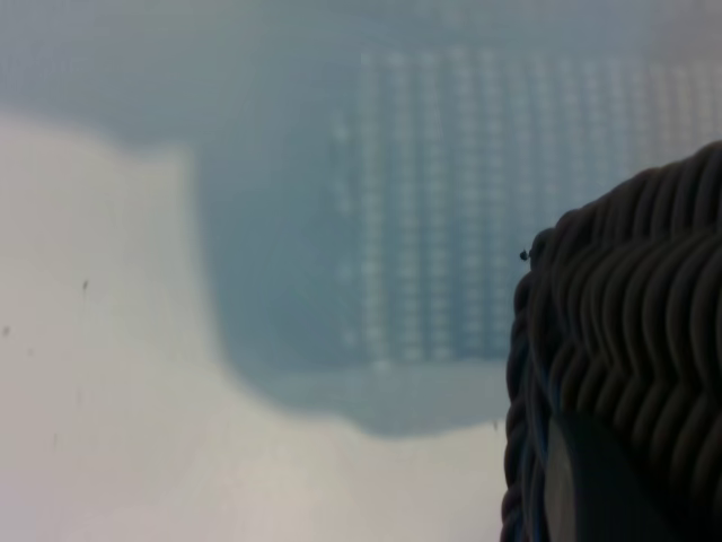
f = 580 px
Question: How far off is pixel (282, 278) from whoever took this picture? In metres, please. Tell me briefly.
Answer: Seen from the camera, pixel (282, 278) lies at a depth of 0.19 metres.

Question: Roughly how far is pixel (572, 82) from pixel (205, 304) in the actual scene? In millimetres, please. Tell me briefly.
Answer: In the real scene, pixel (572, 82) and pixel (205, 304) are separated by 146 millimetres, point to point.

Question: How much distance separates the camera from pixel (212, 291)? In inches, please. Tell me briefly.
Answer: Pixel (212, 291) is at a depth of 7 inches.

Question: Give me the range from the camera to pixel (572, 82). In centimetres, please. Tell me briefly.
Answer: Pixel (572, 82) sits 21 centimetres from the camera.

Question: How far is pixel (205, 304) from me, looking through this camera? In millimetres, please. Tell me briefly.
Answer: Pixel (205, 304) is at a depth of 180 millimetres.

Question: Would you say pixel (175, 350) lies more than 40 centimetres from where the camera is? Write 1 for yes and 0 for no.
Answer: 0

